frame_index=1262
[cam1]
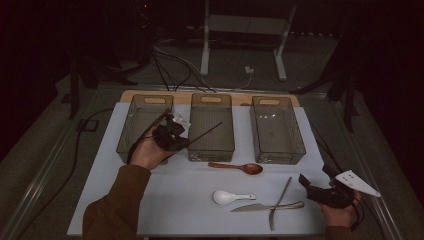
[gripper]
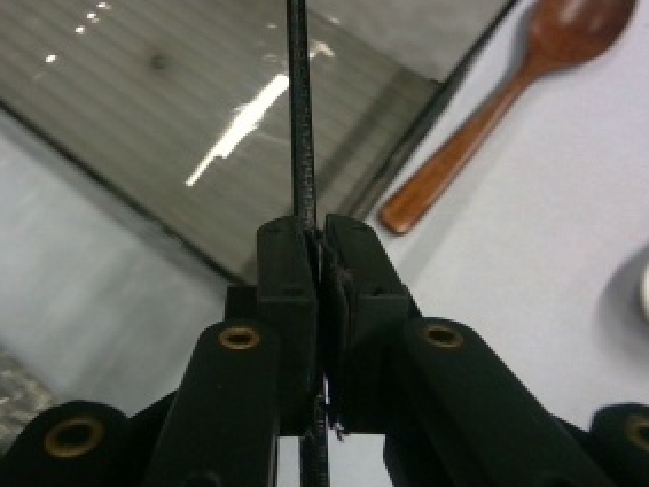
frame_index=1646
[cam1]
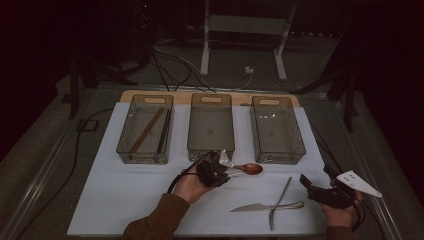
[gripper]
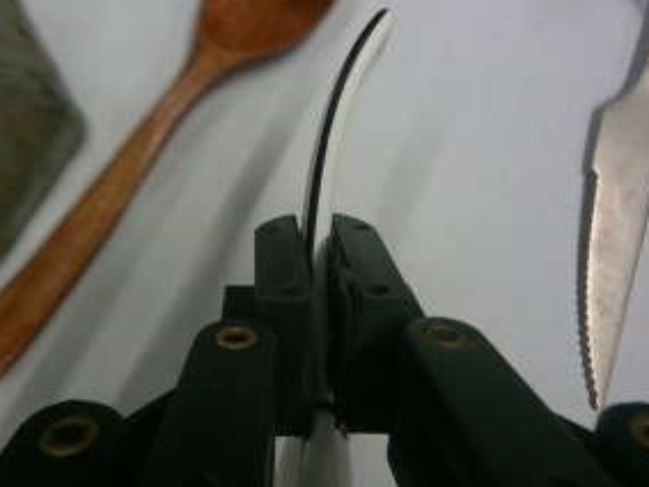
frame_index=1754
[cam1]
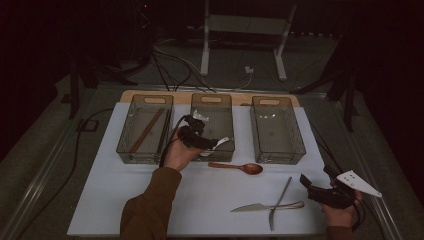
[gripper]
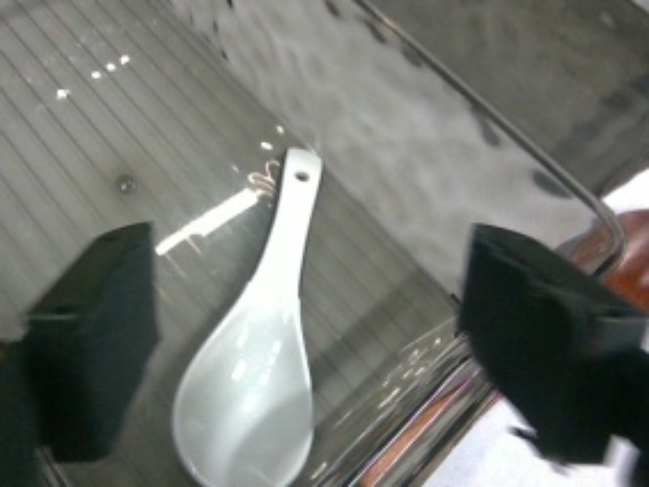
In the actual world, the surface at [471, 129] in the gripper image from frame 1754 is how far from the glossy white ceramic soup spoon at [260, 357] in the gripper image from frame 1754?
0.097 m
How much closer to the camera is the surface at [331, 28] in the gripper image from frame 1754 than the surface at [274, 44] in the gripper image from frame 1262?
0.077 m
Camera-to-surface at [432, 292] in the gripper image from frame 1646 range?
0.150 m
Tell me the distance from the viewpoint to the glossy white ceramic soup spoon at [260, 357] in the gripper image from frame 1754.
0.160 m
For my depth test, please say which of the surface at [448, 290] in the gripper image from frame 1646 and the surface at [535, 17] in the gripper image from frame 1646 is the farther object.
the surface at [535, 17] in the gripper image from frame 1646
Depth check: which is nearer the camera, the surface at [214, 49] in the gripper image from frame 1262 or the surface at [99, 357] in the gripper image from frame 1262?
the surface at [99, 357] in the gripper image from frame 1262
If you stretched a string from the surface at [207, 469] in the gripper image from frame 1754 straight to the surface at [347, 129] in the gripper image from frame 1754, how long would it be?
0.132 m
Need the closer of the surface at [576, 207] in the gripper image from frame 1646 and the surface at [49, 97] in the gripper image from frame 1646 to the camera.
the surface at [49, 97] in the gripper image from frame 1646
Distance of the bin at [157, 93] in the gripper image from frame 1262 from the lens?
0.237 m
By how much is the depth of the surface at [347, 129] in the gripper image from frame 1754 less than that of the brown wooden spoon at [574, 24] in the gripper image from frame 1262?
0.062 m
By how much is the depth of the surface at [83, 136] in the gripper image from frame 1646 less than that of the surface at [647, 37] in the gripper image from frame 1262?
0.133 m
